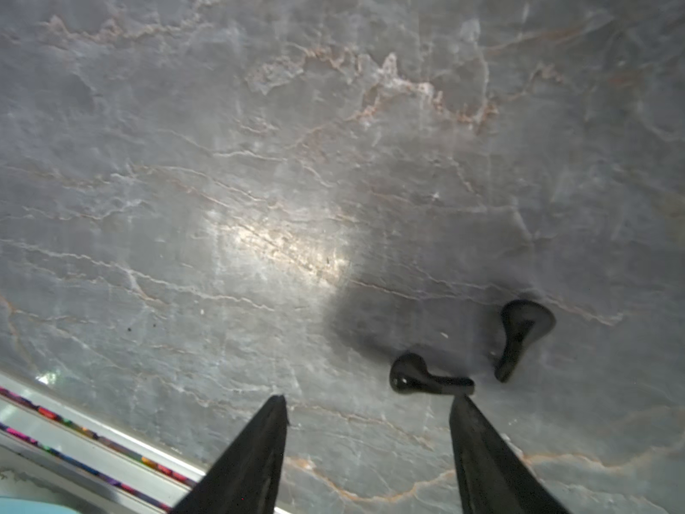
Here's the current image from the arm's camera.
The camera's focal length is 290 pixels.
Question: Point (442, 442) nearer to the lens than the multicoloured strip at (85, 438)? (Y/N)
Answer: Y

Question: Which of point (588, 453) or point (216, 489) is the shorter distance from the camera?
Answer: Point (216, 489)

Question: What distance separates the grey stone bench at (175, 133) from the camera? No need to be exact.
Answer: 11cm

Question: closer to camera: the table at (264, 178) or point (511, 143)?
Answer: Point (511, 143)

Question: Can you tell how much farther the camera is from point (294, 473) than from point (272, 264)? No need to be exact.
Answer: 3cm

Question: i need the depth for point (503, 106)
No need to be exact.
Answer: 8cm

